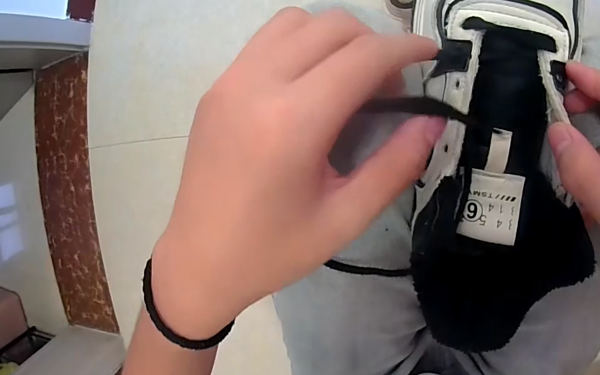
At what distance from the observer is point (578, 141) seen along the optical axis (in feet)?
0.436

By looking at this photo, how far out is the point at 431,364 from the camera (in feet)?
1.138

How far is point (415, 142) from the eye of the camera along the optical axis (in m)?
0.147

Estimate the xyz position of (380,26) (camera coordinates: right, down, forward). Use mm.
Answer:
(38, -88, 196)

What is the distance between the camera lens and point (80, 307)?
3.545 ft

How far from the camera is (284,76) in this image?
128 mm

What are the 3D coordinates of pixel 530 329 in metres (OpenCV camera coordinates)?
(0.169, 0.103, 0.238)

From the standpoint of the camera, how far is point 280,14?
0.501 feet

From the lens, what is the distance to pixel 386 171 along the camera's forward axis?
146 millimetres

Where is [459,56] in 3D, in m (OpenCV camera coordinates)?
(0.070, -0.064, 0.163)

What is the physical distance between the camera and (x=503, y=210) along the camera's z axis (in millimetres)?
186

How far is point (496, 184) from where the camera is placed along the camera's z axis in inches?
7.38
